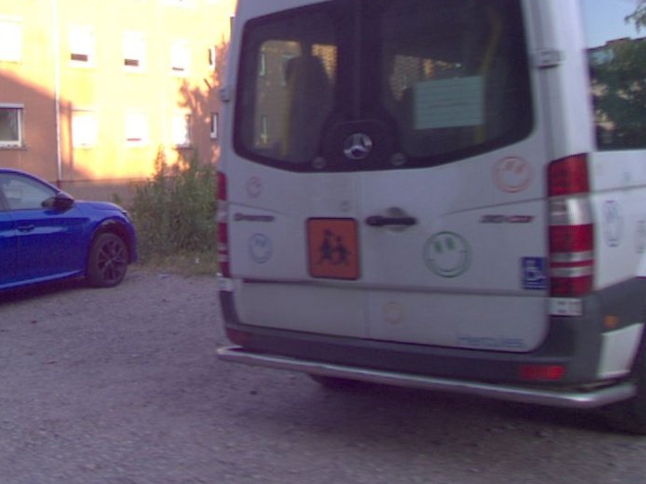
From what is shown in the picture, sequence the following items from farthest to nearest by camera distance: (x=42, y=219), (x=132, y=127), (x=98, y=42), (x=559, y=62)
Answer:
(x=132, y=127), (x=98, y=42), (x=42, y=219), (x=559, y=62)

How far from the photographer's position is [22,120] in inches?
1129

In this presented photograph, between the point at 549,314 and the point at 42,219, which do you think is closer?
the point at 549,314

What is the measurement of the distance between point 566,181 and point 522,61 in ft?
1.71

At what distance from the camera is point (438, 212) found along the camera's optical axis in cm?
430

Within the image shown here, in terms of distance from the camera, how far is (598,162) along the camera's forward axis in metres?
4.08

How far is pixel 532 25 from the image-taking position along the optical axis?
406 cm

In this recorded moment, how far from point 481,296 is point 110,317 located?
16.9ft

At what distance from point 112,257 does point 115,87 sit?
77.9 ft

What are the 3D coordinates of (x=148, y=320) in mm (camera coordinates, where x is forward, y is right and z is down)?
(8397, -1597, 707)

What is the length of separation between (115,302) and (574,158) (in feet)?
20.0

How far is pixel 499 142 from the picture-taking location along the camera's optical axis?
13.6 ft

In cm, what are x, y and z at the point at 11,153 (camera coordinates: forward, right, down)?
(2820, -988, -270)

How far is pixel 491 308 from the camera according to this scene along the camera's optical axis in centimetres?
426

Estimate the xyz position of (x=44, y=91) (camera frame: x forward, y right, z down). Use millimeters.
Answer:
(29485, -9169, -4837)

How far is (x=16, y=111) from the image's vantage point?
28.5 m

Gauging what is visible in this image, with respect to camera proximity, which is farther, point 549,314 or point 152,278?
point 152,278

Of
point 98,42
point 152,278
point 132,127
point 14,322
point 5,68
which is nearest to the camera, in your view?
point 14,322

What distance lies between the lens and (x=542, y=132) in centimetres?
409

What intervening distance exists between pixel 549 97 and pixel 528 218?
1.62 feet

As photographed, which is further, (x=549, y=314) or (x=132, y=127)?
(x=132, y=127)

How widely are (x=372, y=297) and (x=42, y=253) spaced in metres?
5.55

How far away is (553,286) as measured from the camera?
4.14m
